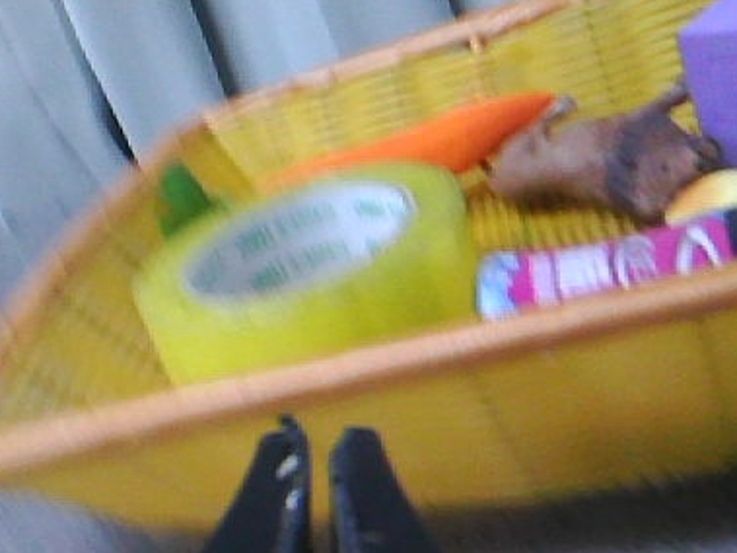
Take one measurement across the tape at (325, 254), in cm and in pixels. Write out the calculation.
Physical size ≈ 10.6 cm
Edge pixels: (139, 310), (470, 230)
Apparent size = √((470 - 139)² + (310 - 230)²) = 341 px
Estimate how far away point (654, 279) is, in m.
0.180
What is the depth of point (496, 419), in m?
0.210
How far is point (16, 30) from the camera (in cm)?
63.2
